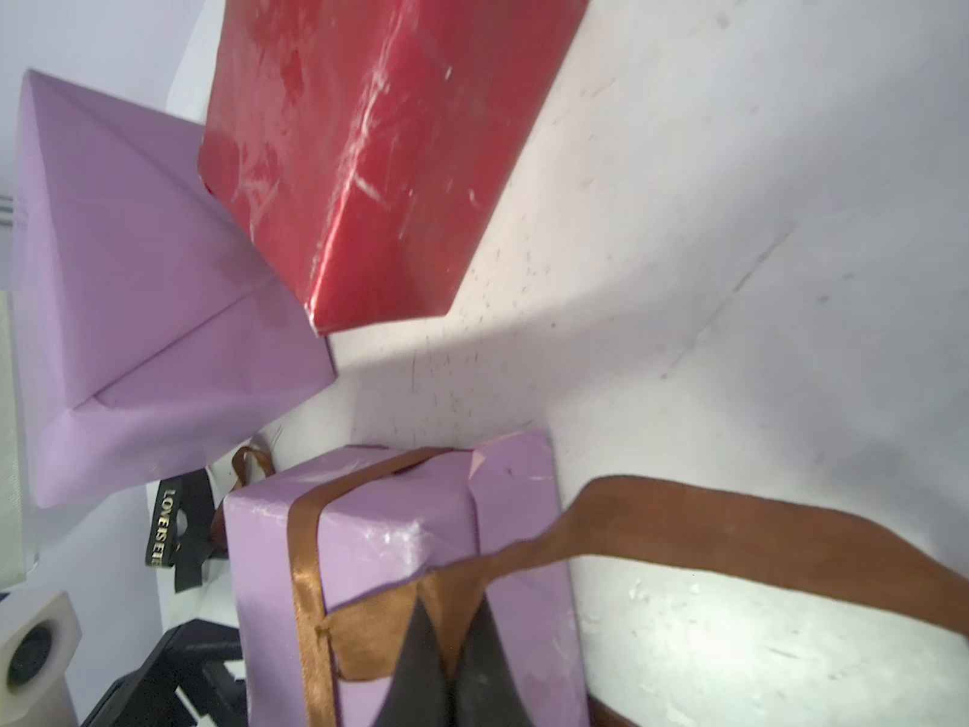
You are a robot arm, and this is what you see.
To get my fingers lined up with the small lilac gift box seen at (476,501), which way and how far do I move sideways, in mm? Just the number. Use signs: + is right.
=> +9
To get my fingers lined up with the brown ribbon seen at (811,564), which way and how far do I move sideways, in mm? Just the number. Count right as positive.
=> +104
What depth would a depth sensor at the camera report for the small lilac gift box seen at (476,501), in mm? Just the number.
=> 136
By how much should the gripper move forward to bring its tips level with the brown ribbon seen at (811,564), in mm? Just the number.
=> 17
